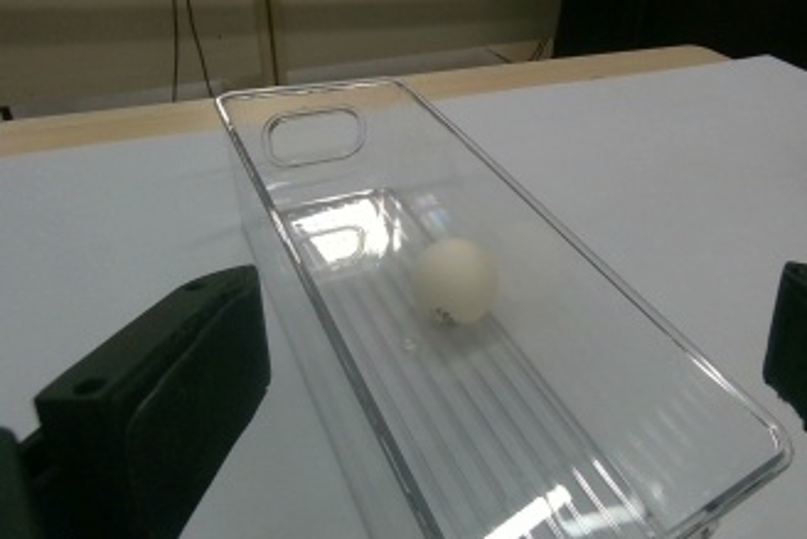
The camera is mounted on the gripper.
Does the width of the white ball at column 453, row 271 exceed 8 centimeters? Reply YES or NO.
NO.
